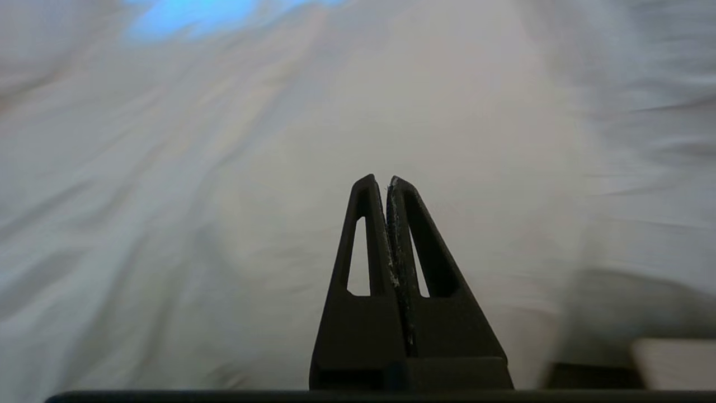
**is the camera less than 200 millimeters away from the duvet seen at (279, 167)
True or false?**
False.

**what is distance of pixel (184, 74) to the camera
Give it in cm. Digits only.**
59.4

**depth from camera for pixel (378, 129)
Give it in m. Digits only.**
0.361

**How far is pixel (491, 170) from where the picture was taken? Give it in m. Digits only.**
0.341

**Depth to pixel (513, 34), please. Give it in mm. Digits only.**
461

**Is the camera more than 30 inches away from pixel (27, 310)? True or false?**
False.

